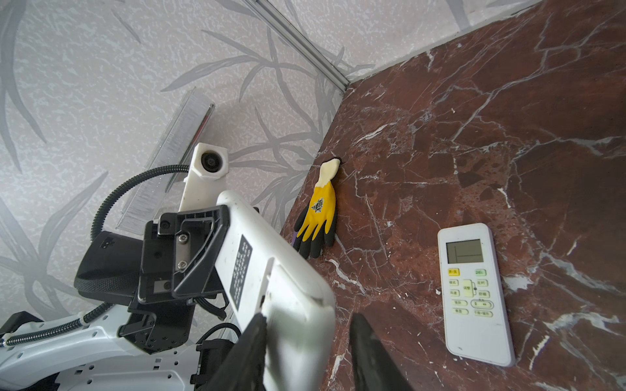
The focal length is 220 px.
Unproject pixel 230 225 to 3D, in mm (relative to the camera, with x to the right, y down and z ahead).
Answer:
(-48, 17, 144)

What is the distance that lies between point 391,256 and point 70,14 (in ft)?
2.692

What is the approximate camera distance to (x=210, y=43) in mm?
611

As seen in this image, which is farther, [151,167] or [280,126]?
[280,126]

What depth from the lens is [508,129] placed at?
28.5cm

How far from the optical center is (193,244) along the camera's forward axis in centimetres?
18.5

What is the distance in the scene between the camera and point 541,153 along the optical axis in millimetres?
249

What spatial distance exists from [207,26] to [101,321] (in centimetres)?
66.6

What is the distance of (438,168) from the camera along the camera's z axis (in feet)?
1.128

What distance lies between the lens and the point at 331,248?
18.58 inches

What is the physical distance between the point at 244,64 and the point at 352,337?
73.4 centimetres

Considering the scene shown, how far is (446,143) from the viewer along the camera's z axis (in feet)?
1.149

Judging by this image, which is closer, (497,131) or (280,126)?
(497,131)

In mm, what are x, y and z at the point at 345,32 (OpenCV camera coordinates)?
(109, -416, 595)

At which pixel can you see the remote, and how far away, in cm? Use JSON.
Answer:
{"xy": [271, 270], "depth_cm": 10.2}

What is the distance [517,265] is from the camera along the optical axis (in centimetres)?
22.8

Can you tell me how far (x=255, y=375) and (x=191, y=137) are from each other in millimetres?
559

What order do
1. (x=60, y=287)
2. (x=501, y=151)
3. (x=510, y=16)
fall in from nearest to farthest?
(x=501, y=151), (x=510, y=16), (x=60, y=287)
